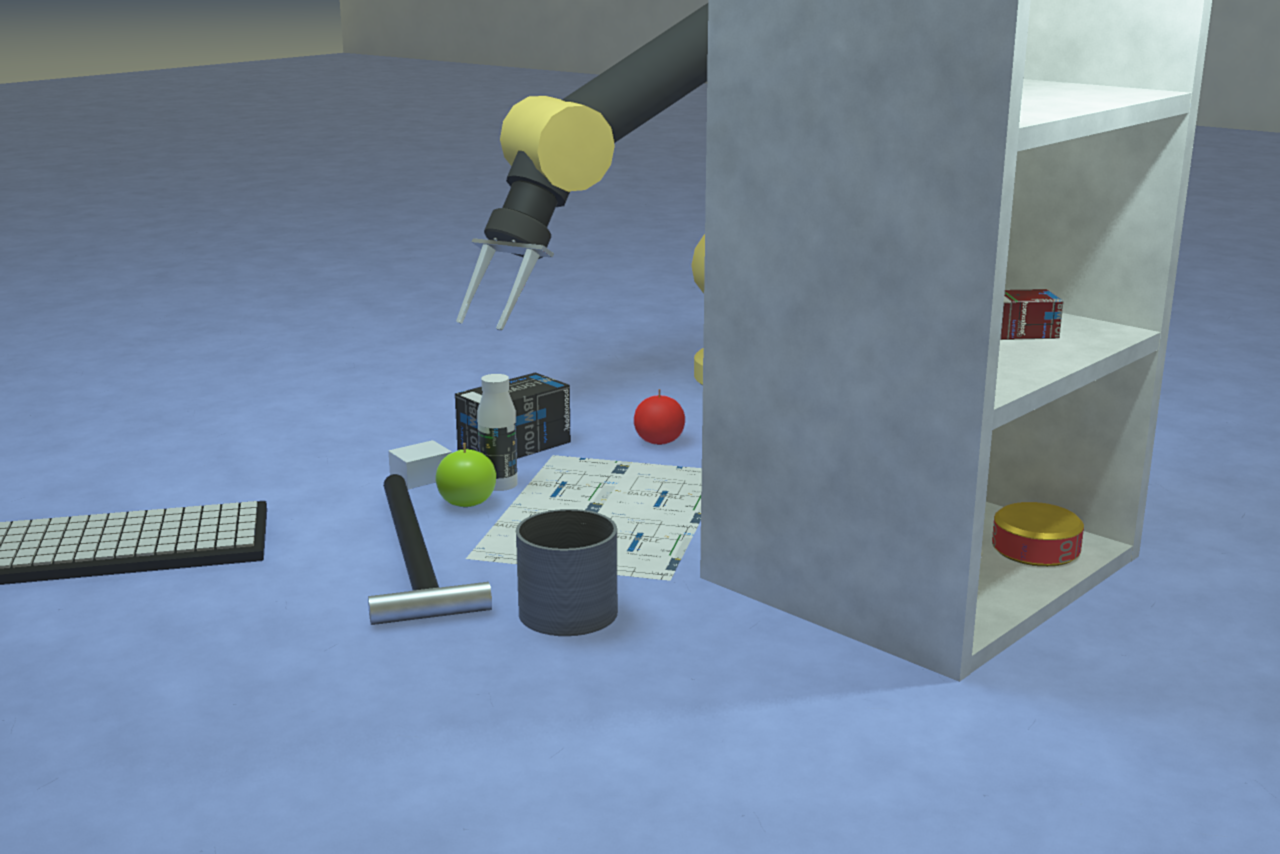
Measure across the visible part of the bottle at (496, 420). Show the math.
Real size ≈ 13.3 cm
Endpoints: (494, 374), (499, 490)
Size in the image = sqrt((499 - 494)^2 + (490 - 374)^2) = 116 px
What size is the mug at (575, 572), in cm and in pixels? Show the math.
Real size ≈ 8.9 cm
Endpoints: (517, 572), (617, 572)
Size in the image = 617 - 517 = 100 px
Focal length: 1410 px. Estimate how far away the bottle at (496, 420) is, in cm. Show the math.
Distance = focal length * real size / size in the image = 1410 * 13.3 / 116 = 161.7 cm
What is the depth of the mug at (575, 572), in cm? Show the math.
Distance = focal length * real size / size in the image = 1410 * 8.9 / 100 = 125.5 cm
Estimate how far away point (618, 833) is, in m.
0.987
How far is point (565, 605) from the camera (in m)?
1.247
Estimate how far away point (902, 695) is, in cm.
116.1
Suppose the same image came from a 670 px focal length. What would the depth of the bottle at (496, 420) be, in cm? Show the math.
Distance = focal length * real size / size in the image = 670 * 13.3 / 116 = 76.8 cm
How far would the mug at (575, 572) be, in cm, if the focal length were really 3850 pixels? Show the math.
Distance = focal length * real size / size in the image = 3850 * 8.9 / 100 = 342.6 cm
